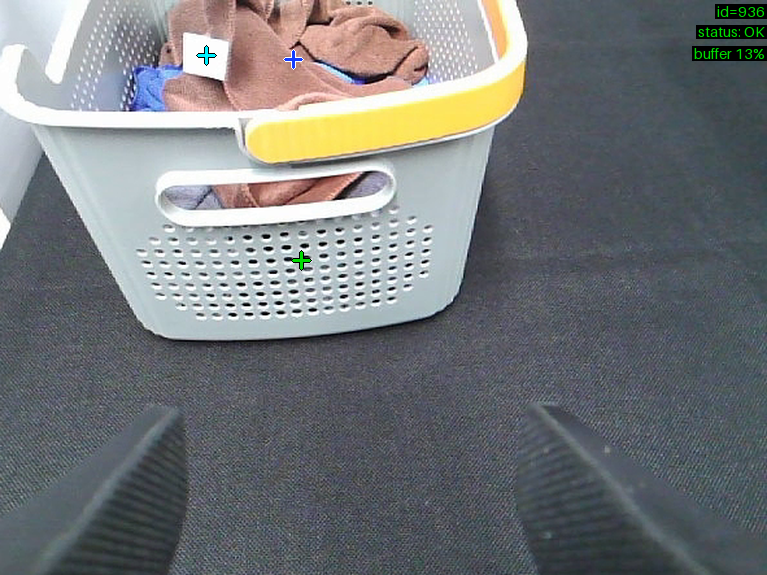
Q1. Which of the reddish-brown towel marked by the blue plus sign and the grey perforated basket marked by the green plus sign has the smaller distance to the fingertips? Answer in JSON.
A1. {"estimate": "grey perforated basket"}

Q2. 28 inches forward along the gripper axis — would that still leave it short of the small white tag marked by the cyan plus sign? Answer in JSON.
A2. {"estimate": false}

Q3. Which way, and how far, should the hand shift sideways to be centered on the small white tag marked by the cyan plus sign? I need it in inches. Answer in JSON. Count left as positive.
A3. {"left_in": 3.7}

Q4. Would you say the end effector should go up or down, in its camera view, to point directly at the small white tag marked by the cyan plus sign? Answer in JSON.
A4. {"estimate": "up"}

